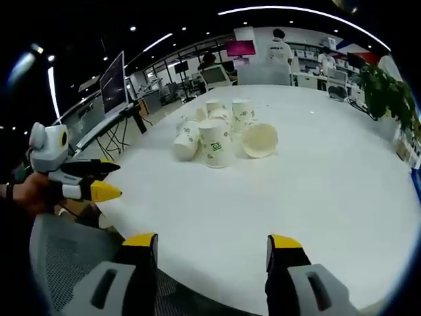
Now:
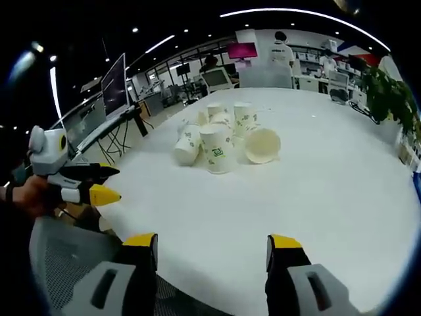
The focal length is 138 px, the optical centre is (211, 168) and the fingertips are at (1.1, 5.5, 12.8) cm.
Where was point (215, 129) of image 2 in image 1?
[214, 124]
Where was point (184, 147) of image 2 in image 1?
[183, 142]
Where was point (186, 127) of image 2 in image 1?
[185, 123]
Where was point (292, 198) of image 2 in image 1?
[290, 192]
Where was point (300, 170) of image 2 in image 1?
[297, 164]
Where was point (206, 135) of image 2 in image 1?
[205, 129]
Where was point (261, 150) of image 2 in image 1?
[259, 145]
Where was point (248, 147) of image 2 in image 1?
[246, 142]
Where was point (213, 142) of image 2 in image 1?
[212, 137]
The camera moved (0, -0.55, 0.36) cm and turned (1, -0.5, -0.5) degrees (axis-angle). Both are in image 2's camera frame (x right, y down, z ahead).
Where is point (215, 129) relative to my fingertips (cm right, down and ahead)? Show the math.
Match in image 1: (214, 124)
Lens distortion: small
Without the rotation = (214, 124) rotated by (-1, 0.5, 0.5) degrees = (216, 127)
Disparity in y = 127 - 129 = -2 px, too small to triangulate
Depth by eye ≈ 23.7 cm
Right of the camera ≈ 0.7 cm
Down from the camera ≈ -6.9 cm
From the fingertips = (right, down, depth) - fingertips = (0.7, -6.9, 23.7) - (1.1, 5.5, 12.8) = (-0.4, -12.4, 10.9) cm
Would the fingertips close on that exact spot? no
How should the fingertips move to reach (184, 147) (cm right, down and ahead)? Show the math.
Match in image 1: (183, 142)
Lens distortion: small
Without the rotation = (183, 142) rotated by (-1, 0.5, 0.5) degrees = (185, 144)
Disparity in y = 144 - 147 = -3 px, too small to triangulate
Depth by eye ≈ 28.3 cm
Right of the camera ≈ -5.7 cm
Down from the camera ≈ -4.3 cm
From the fingertips = (right, down, depth) - fingertips = (-5.7, -4.3, 28.3) - (1.1, 5.5, 12.8) = (-6.8, -9.8, 15.5) cm
Would the fingertips close on that exact spot? no
